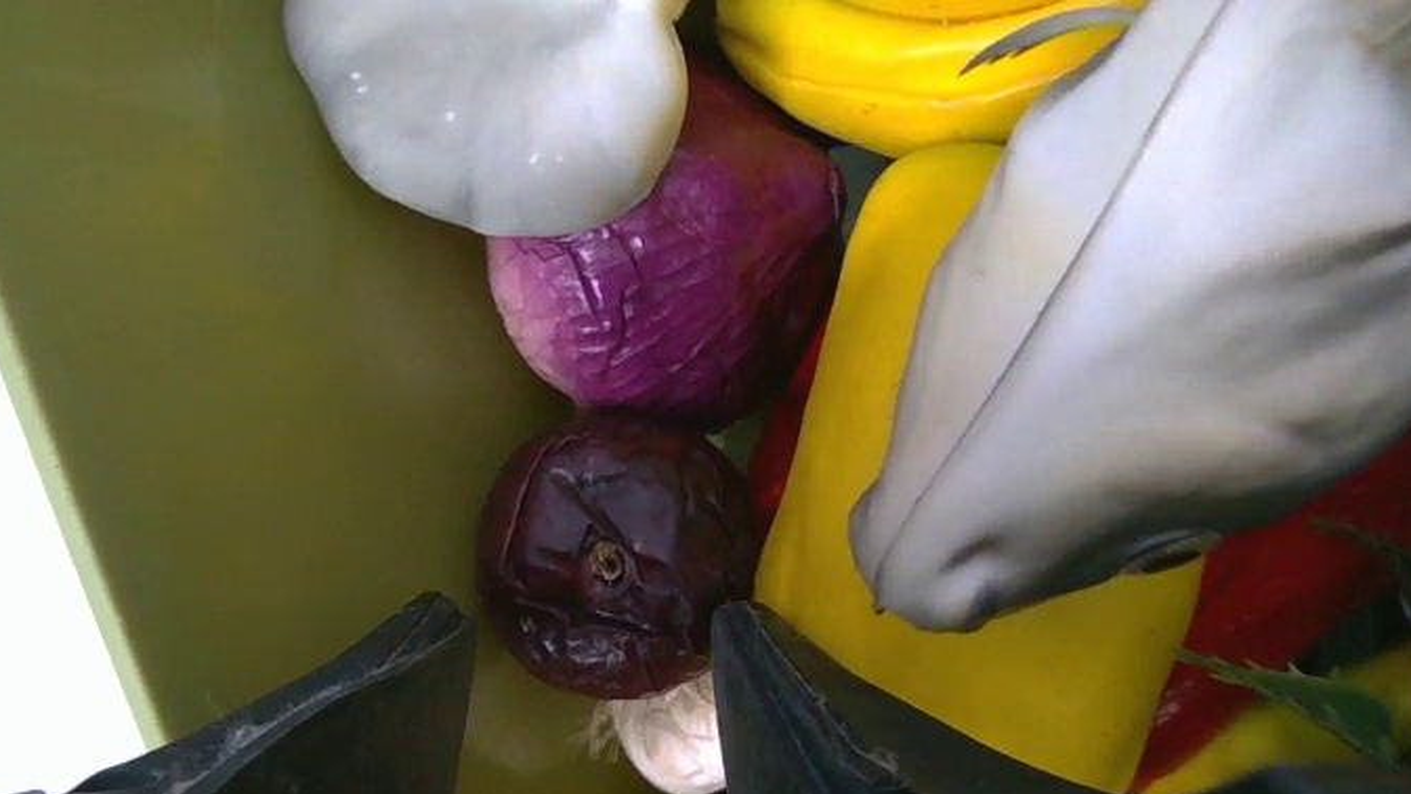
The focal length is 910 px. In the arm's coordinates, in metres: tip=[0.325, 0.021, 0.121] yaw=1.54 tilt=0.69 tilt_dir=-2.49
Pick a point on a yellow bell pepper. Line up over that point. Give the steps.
Yellow bell pepper: pixel (1042, 683)
Going straight down, the gripper lands at: (590, 611)
Gap right in the picture ≈ 0.067 m
Gap up in the picture ≈ 0.002 m
Picture right, in the arm's axes = (cos(yaw), sin(yaw)) = (cos(1.54), sin(1.54)) = (0.031, 1.000)
Picture up, in the arm's axes = (-sin(yaw), cos(yaw)) = (-1.000, 0.031)
Move = gap right × picture right + gap up × picture up = 0.067 × (0.031, 1.000) + 0.002 × (-1.000, 0.031) = (0.000, 0.067) m
Goal = tip + move = (0.325, 0.021) + (0.000, 0.067) = (0.325, 0.088) m
Length of the move = √(0.000² + 0.067²) = 0.067 m
Lined up already (within 0.02 m)? 0.067 ≥ 0.02, so no
